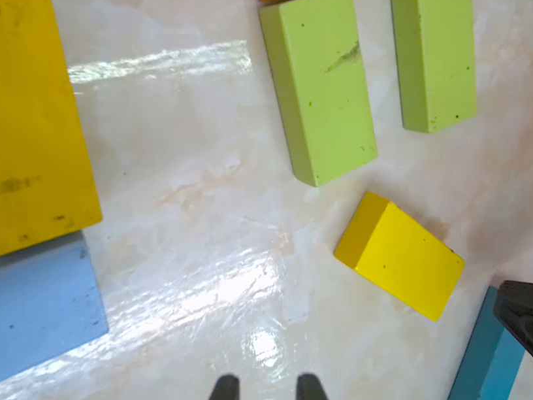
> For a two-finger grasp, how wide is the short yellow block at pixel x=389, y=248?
2.9 centimeters.
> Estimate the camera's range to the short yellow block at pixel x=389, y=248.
17.7 centimeters.
